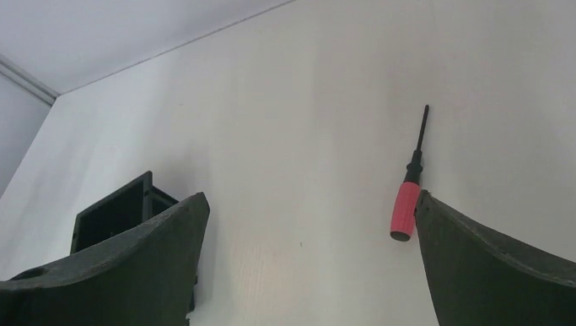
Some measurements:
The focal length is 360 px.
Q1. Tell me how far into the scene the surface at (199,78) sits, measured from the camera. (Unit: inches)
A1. 24.1

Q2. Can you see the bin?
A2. yes

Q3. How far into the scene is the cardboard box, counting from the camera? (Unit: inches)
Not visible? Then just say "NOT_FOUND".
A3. NOT_FOUND

